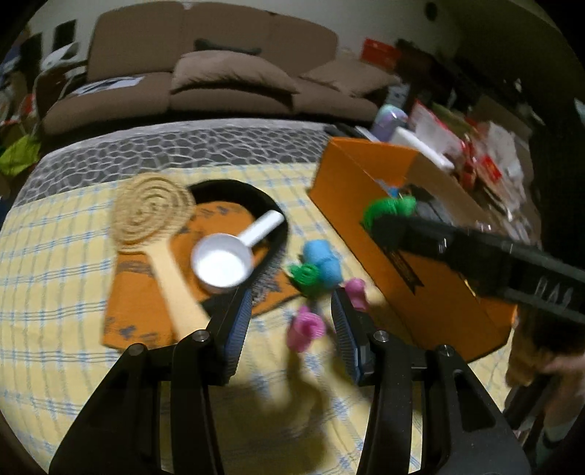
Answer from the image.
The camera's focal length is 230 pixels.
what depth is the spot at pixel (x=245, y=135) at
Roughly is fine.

Roughly 42 cm from the viewpoint.

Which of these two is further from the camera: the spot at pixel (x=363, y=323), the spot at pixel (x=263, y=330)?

The spot at pixel (x=263, y=330) is the farther one.

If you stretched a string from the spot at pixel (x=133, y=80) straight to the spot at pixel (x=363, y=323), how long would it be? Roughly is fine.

Best guess: 116 cm.

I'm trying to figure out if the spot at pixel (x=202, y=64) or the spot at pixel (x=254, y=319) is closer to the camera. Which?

The nearer one is the spot at pixel (x=254, y=319).

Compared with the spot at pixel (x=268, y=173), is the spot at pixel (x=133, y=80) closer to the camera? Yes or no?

No

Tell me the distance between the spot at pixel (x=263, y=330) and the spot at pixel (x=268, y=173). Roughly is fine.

roughly 23 cm

